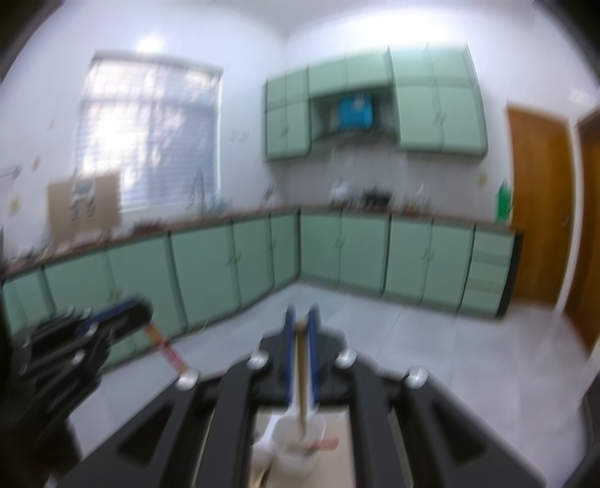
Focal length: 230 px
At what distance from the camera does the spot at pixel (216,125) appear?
1.94 m
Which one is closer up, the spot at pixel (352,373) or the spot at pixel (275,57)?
the spot at pixel (352,373)
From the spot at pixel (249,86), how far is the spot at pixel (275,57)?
0.81 m
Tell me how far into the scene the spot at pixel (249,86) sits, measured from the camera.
2.12 m
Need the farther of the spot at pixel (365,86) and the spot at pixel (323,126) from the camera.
the spot at pixel (323,126)
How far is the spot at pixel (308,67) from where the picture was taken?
1.90 m
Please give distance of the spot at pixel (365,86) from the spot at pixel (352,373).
2.35 m
